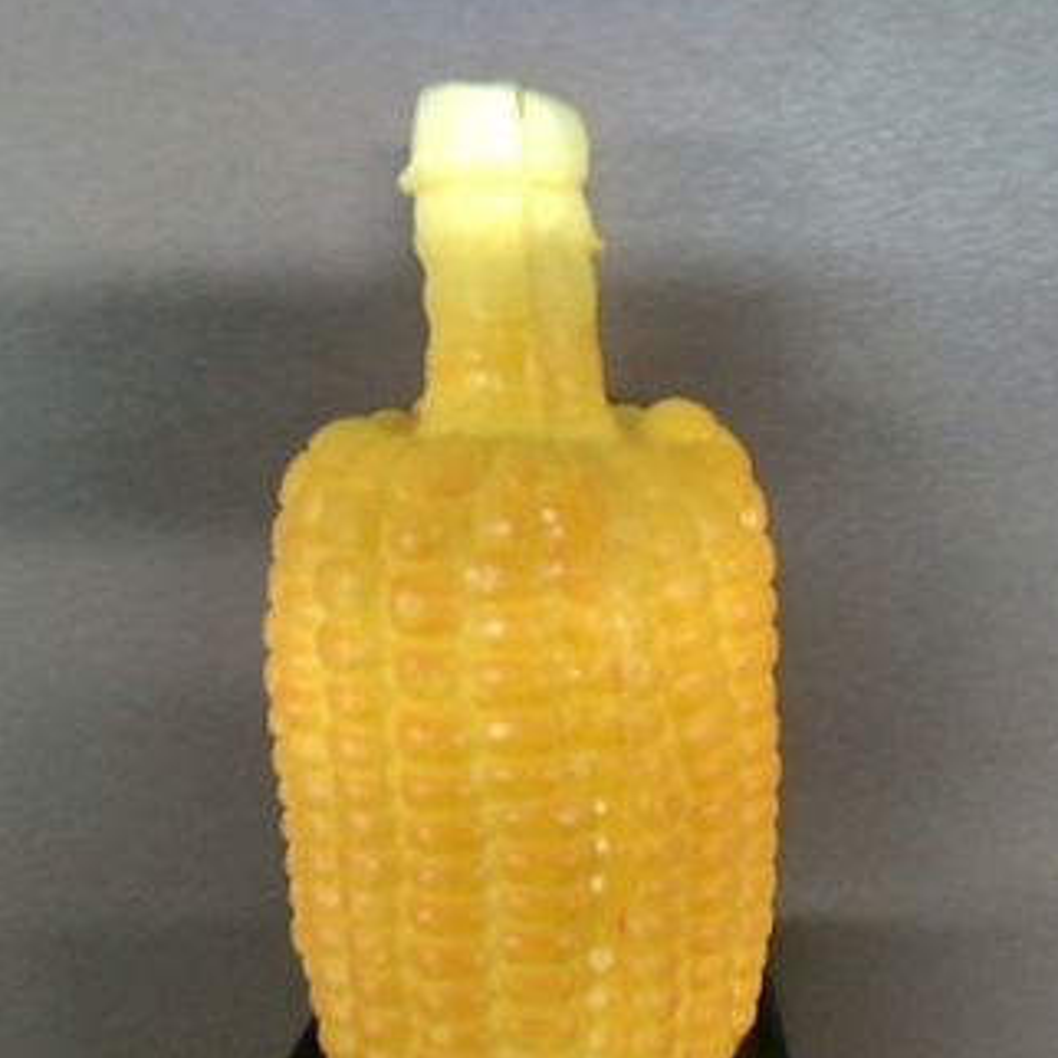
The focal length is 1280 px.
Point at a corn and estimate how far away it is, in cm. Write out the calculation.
Location: (520, 629)
Endpoints: (271, 719), (773, 719)
Span in pixels = 773 − 271 = 502 px
True span ≈ 4.7 cm
Depth = focal length × true span ÷ span in pixels = 1280 × 4.7 ÷ 502 = 12.0 cm
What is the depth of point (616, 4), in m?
0.13
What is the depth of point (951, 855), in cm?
15.0
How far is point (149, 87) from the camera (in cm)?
13.4
